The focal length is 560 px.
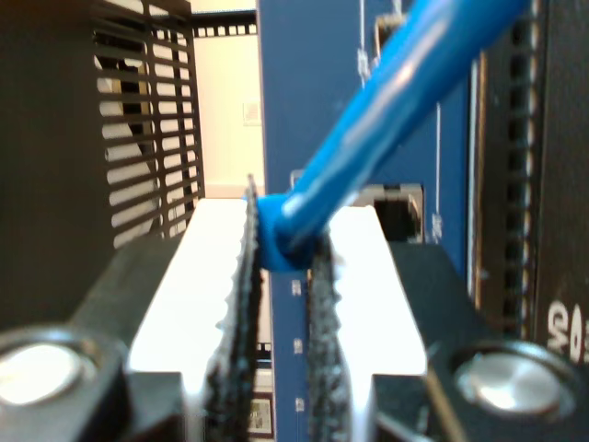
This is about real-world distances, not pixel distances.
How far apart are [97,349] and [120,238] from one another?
33.1 cm

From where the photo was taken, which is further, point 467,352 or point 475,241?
point 475,241

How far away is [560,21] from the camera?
3.87 inches

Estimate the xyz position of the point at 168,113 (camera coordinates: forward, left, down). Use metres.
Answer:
(0.465, 0.109, -0.087)

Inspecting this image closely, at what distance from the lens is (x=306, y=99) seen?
117 millimetres

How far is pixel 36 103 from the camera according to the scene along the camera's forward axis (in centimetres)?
28.9

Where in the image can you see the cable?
(387, 111)

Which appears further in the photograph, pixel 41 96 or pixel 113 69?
pixel 113 69

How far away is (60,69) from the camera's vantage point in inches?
12.12

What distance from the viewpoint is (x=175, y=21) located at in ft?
1.60

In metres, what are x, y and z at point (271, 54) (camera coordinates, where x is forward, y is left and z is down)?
(0.116, 0.006, -0.034)

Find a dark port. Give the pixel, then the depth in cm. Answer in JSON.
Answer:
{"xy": [397, 208], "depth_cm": 11.9}

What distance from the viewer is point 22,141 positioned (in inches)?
11.01

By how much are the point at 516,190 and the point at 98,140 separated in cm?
29.6

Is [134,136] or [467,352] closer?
[467,352]

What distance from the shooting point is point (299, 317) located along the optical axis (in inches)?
5.02

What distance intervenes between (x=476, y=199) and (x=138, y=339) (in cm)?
6.9

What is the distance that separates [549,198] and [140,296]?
7.4 cm

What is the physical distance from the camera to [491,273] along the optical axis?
0.11 m
